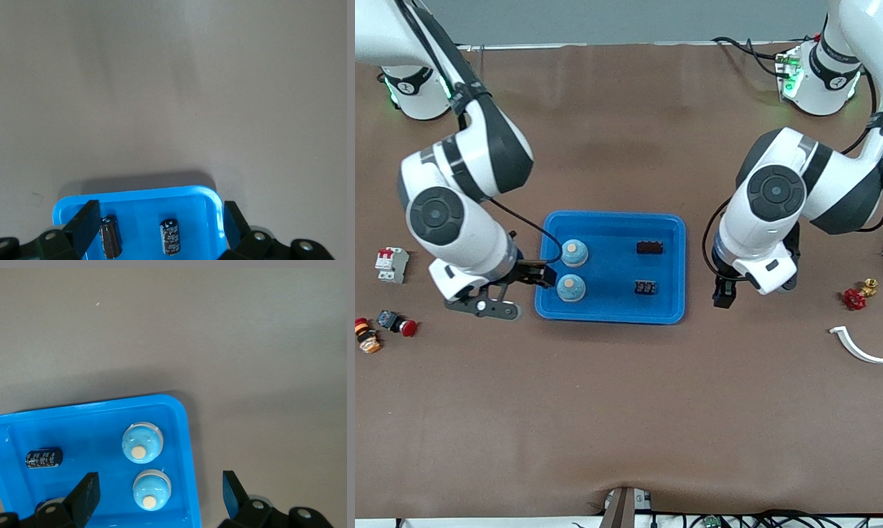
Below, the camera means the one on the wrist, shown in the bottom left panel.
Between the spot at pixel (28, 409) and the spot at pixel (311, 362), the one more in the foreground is the spot at pixel (311, 362).
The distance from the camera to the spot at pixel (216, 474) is 35 centimetres.
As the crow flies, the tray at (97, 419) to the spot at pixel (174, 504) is 20 centimetres.
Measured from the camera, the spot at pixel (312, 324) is 29 centimetres away.
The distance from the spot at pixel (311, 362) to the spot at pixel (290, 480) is 19 centimetres.
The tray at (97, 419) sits 34 centimetres from the camera.
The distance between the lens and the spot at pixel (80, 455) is 36 centimetres.
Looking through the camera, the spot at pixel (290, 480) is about 35 centimetres away.
